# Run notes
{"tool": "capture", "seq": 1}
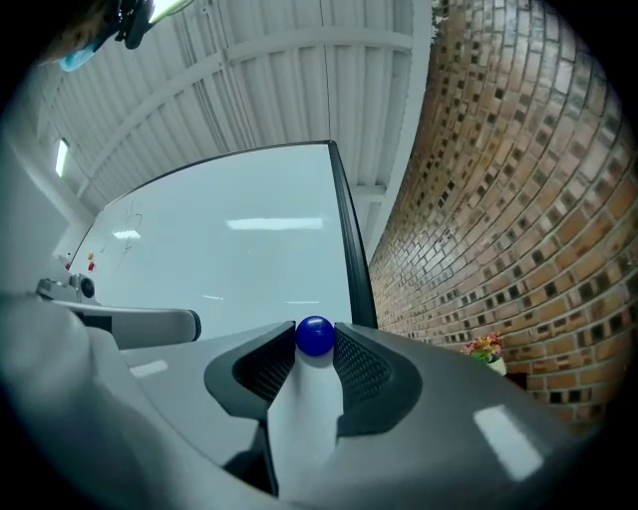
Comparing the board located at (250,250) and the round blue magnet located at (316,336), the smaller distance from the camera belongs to the round blue magnet.
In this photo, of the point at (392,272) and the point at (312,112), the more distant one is the point at (392,272).
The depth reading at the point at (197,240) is 6 inches.
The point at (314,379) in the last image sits 4 inches from the camera.
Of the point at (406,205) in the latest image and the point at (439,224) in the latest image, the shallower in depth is the point at (439,224) in the latest image.
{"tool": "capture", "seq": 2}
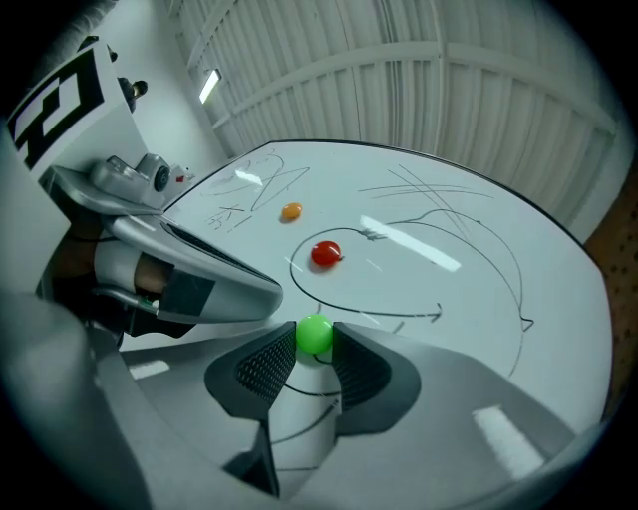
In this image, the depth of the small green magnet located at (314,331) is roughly 4 inches.
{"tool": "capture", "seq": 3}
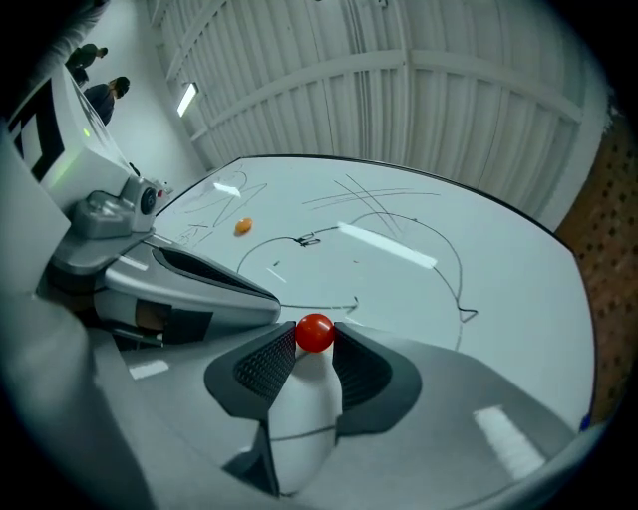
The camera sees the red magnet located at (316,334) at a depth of 4 inches.
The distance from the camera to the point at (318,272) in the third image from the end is 6 inches.
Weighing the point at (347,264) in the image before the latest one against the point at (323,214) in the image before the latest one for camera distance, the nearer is the point at (347,264) in the image before the latest one.
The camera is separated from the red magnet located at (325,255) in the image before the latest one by 5 inches.
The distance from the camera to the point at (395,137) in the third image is 41 inches.
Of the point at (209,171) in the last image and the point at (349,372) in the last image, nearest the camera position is the point at (349,372) in the last image.
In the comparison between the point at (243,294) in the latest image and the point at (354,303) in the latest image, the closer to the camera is the point at (243,294) in the latest image.
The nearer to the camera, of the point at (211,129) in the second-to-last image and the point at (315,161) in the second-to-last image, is the point at (315,161) in the second-to-last image.
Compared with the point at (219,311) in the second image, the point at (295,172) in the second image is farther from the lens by 9 inches.
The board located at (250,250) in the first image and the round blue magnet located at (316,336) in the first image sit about 4 inches from each other.
